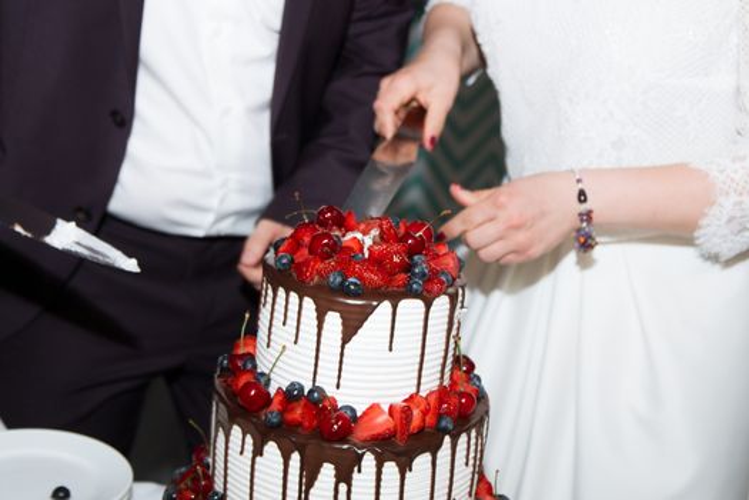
How big is the white frosting tier at (363, 349) along its longest side? -> 14.5 centimeters
How wide is the cake knife at (388, 167) where the fingers would close on it? -> 3.5 centimeters
Tell which is farther away: the cake knife at (388, 167) or the white frosting tier at (363, 349). -> the cake knife
Which item takes up more length in the real world, the beaded bracelet or the cake top tier at (367, 255)? -> the cake top tier
How far from the camera would you say the beaded bracelet is? -> 119.4 centimeters
